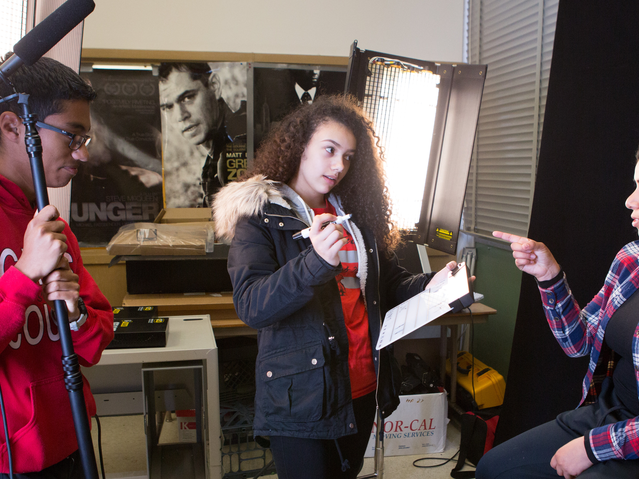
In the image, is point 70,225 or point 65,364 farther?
point 70,225

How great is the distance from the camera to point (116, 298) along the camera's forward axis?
9.29 ft

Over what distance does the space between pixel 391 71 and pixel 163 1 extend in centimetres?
160

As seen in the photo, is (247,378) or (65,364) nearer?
(65,364)

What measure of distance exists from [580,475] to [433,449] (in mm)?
1381

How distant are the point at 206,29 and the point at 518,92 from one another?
180 cm

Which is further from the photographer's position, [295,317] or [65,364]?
[295,317]

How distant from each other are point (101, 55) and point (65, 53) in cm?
147

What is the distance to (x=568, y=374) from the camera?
201 cm

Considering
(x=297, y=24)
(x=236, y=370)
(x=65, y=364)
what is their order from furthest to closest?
(x=297, y=24) > (x=236, y=370) > (x=65, y=364)

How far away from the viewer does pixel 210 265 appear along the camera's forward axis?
2.51 m

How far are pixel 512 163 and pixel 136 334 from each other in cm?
221

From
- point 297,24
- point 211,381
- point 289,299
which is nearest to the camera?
point 289,299

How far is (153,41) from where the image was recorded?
2.89 m

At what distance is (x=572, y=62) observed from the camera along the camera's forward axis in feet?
6.74

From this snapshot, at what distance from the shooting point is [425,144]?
214 cm

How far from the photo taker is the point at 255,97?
2860 mm

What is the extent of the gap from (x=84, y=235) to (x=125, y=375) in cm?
97

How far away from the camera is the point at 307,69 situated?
115 inches

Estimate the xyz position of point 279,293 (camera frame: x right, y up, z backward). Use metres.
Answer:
(-0.09, -0.12, -1.12)

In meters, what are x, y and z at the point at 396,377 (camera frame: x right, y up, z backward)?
(0.21, -0.38, -1.40)

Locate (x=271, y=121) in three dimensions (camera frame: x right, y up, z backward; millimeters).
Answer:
(-267, 658, -2870)

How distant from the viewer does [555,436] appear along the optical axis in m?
1.36
